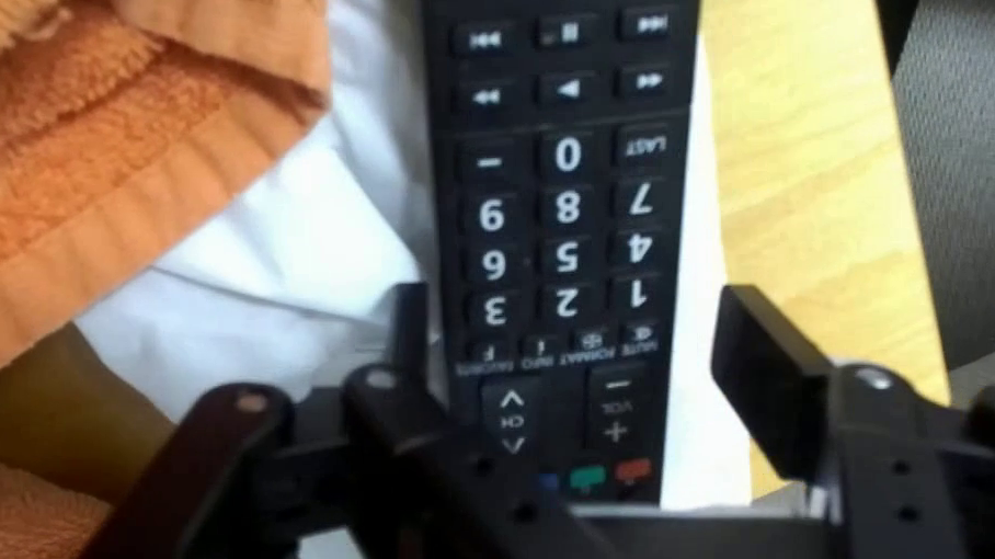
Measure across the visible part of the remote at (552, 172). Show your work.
Real span ≈ 4.7 cm
Endpoints: (434, 172), (684, 172)
Span in pixels = 684 - 434 = 250 px
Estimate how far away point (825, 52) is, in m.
0.169
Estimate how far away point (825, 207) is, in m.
0.186
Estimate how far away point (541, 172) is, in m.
0.146
